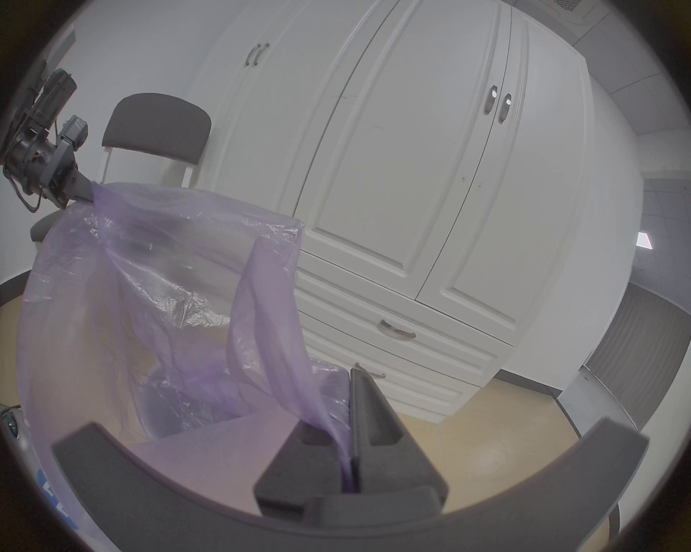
### What's the depth to point column 494, row 185? In m, please. Answer in JSON.
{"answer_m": 0.366}

### Need depth of point column 398, row 387 from the camera. In m, please. Answer in JSON.
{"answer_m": 0.567}

### Looking at this photo, what's the depth of point column 253, row 168? In m, please. Answer in JSON.
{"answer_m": 0.481}

### Tell me the distance from the viewpoint to point column 235, row 120. In m, please. Answer in JSON.
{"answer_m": 0.448}

### For the log: distance between point column 253, row 168 and point column 398, row 387? In m, please. Answer in JSON.
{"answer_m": 0.849}

### Tell me the distance between the camera and point column 398, row 350. In m, please. Answer in JSON.
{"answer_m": 0.528}

### Compute the depth of point column 483, row 264 in camera coordinates. In m, please. Answer in JSON.
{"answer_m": 0.422}

